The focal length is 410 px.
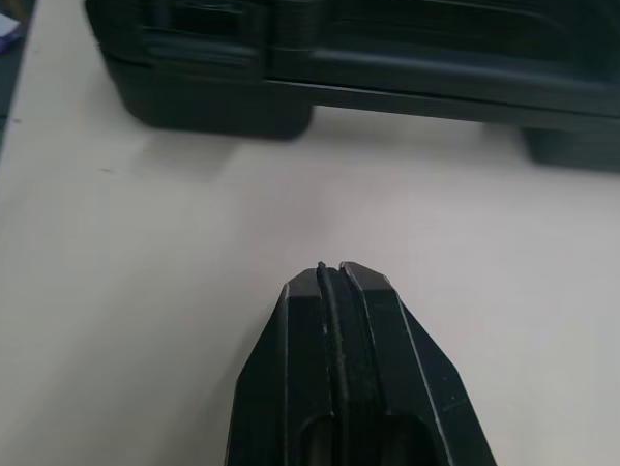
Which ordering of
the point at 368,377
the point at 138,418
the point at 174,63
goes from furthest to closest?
1. the point at 174,63
2. the point at 138,418
3. the point at 368,377

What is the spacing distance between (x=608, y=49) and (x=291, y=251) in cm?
11.9

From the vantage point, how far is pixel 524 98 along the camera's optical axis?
13.0cm

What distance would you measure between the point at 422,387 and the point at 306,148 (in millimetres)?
101

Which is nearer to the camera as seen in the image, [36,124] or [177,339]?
[177,339]

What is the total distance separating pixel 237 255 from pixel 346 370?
63 mm

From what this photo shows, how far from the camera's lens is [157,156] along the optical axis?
0.134 metres

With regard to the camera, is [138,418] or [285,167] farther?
[285,167]

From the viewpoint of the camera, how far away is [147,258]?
11.3 cm

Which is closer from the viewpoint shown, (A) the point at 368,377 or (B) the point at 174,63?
(A) the point at 368,377

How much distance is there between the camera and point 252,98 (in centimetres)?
13.0

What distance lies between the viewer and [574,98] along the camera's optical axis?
0.132 meters

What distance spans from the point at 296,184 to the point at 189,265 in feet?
0.144

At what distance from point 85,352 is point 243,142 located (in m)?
0.082

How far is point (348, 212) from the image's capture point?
130mm

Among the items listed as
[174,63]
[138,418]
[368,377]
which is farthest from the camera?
[174,63]

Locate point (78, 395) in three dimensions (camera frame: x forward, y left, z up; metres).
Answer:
(0.093, 0.053, -0.037)

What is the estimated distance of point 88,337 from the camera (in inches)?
3.91

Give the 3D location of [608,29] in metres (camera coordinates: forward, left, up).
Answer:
(0.129, -0.095, 0.065)

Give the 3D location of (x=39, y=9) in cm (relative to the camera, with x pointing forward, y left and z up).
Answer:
(17.4, 11.6, 9.6)

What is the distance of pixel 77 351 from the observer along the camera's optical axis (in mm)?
97

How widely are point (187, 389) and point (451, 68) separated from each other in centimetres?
11.5

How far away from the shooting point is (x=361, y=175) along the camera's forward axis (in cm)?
13.9
